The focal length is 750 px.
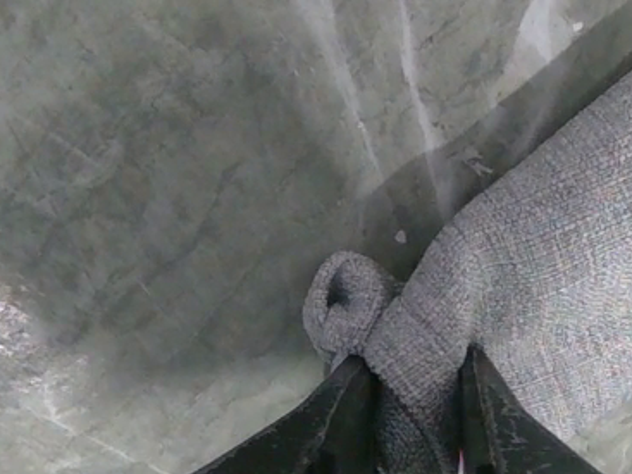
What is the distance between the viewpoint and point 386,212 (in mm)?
142

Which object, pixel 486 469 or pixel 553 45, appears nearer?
pixel 486 469

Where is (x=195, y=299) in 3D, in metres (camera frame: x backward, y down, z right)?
(-0.137, 0.011, -0.021)

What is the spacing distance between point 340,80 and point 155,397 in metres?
0.068

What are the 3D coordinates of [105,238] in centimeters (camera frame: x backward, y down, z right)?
(-12.7, 0.0, -3.3)

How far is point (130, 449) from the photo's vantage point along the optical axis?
0.148 meters

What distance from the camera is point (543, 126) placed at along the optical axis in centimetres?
14.4

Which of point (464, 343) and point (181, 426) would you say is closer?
point (464, 343)

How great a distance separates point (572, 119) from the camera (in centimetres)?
14.0

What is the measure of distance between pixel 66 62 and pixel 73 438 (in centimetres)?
6.8

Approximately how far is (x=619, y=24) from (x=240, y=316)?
0.092 metres

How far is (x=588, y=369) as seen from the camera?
0.144 meters

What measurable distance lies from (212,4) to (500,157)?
0.062 m

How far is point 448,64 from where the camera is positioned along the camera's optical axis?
131 mm

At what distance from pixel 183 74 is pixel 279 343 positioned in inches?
2.18

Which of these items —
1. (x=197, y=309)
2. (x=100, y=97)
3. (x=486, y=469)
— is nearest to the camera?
(x=486, y=469)

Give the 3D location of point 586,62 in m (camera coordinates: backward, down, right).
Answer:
(-0.141, -0.034, 0.053)

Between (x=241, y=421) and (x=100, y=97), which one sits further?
(x=241, y=421)

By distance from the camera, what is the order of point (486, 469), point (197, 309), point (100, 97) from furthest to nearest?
point (197, 309) → point (100, 97) → point (486, 469)

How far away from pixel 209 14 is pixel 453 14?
0.135 feet

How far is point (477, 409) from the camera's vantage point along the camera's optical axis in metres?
0.104

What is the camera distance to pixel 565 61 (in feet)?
0.455

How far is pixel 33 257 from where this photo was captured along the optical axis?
12.5 centimetres
